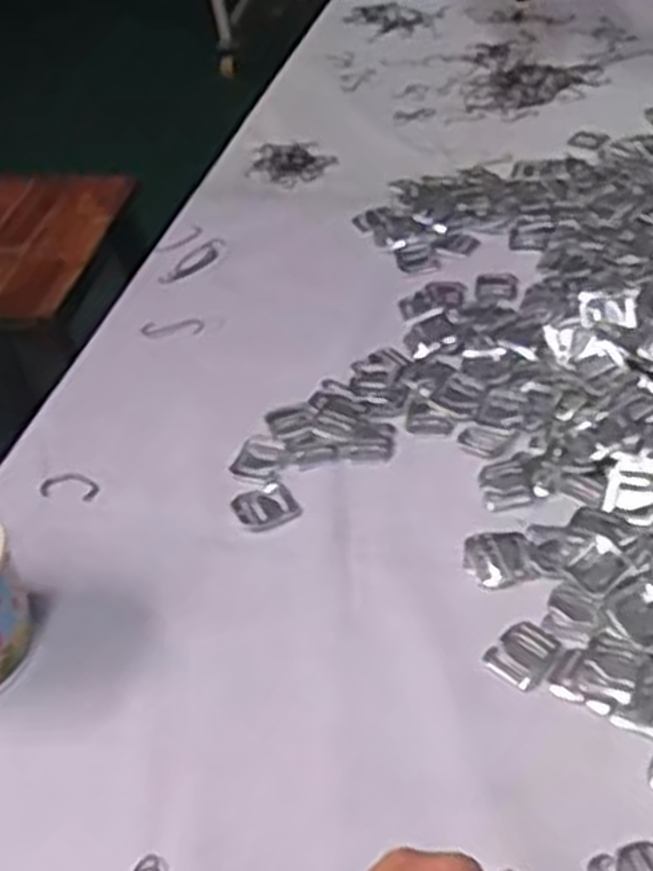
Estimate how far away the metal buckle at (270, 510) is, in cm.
62.8
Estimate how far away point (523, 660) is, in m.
0.537
